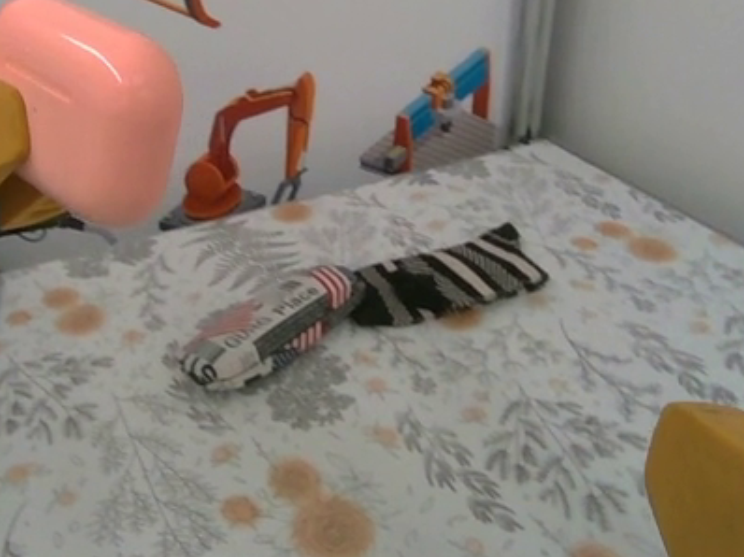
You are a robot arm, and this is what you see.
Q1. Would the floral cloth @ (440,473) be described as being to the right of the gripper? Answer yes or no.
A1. Yes.

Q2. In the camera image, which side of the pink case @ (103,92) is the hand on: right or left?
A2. Right.

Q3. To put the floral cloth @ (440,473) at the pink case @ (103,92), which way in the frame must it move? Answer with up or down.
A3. Up.

